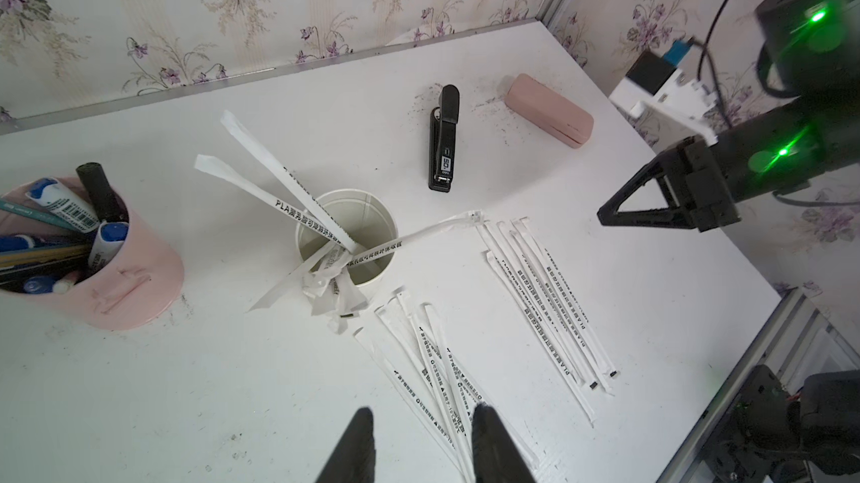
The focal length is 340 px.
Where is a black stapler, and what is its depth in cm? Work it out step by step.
Position in the image: (444, 138)
Edge pixels: (437, 190), (447, 85)
Apparent size = sqrt((447 - 437)^2 + (190 - 85)^2) = 105 px
Real size: about 15.2 cm
Distance from the camera = focal length * real size / apparent size = 340 * 15.2 / 105 = 49.2 cm
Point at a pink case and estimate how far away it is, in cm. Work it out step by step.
Position in the image: (548, 114)
Edge pixels: (502, 81), (590, 136)
Apparent size = sqrt((590 - 502)^2 + (136 - 81)^2) = 104 px
Real size: about 19.0 cm
Distance from the camera = focal length * real size / apparent size = 340 * 19.0 / 104 = 62.1 cm
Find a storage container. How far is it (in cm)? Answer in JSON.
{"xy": [368, 217], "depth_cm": 35.7}
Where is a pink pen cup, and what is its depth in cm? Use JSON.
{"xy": [128, 279], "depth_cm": 27.5}
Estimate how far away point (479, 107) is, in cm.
60.1
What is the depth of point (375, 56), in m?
0.590
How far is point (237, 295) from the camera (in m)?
0.371
